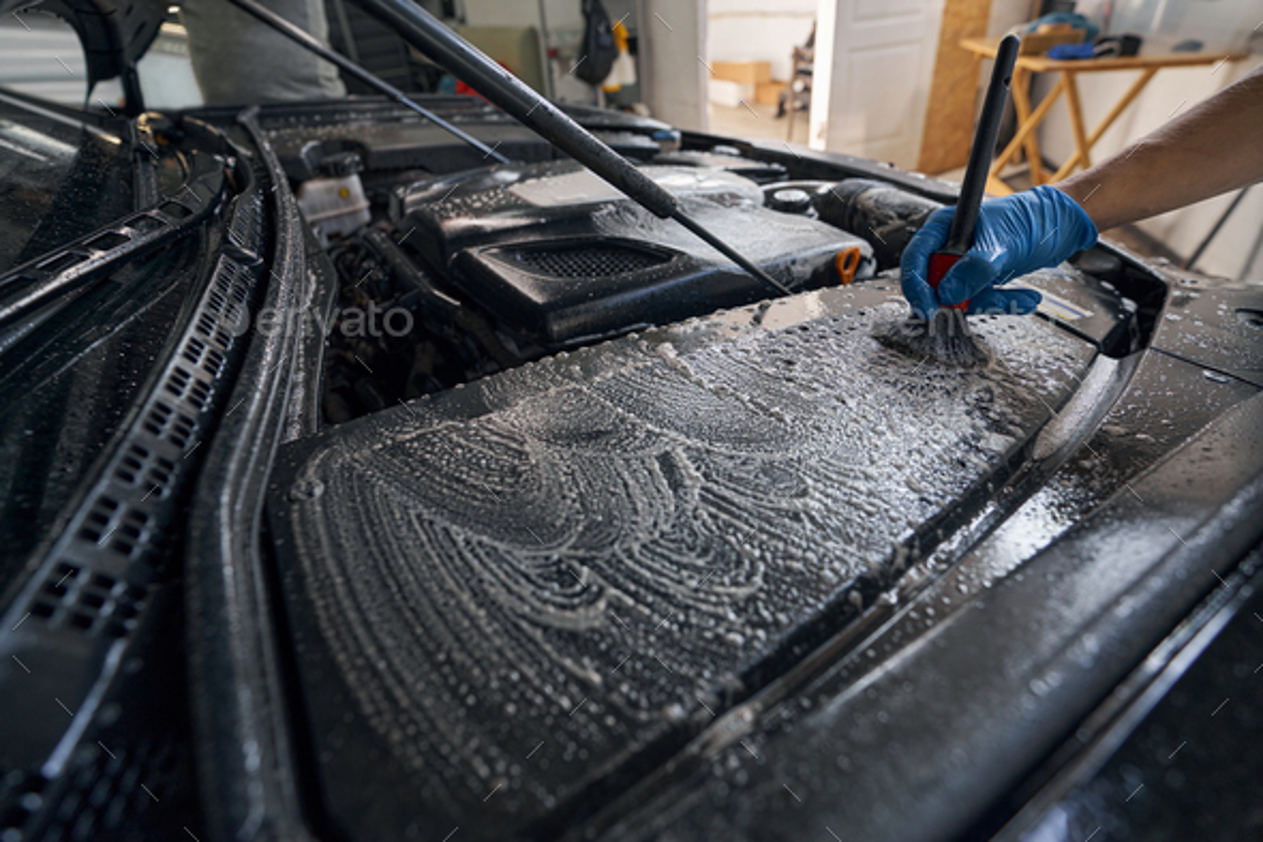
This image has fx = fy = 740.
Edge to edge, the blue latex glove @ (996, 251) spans 9.5 centimeters.
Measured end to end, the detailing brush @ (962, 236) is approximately 23.5 centimeters.
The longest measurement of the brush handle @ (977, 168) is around 19.8 centimeters.
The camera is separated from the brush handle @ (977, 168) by 52.3 centimeters.
